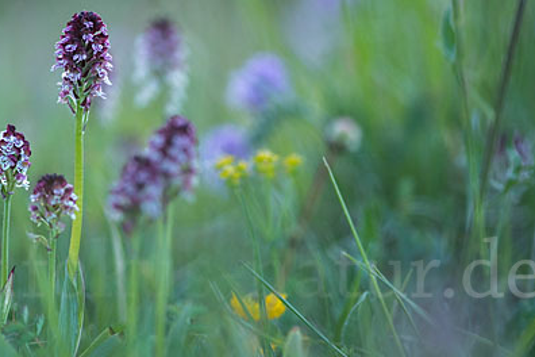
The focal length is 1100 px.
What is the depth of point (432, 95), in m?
0.658
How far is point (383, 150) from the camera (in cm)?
65.8
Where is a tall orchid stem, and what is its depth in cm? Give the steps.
Position in the image: (77, 194)
Endpoints: (73, 279), (80, 104)
Size in the image = sqrt((80 - 73)^2 + (279 - 104)^2) = 175 px
Real size: about 6.9 cm
Distance from the camera = focal length * real size / size in the image = 1100 * 6.9 / 175 = 43.4 cm
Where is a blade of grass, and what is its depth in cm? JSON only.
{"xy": [366, 263], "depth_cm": 42.8}
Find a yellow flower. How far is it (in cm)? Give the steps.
Position in the image: (256, 308)
Endpoints: (230, 304), (285, 307)
Size in the image = sqrt((285 - 230)^2 + (307 - 304)^2) = 55 px
Real size: about 2.4 cm
Distance from the camera = focal length * real size / size in the image = 1100 * 2.4 / 55 = 48.0 cm
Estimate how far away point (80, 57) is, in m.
0.413
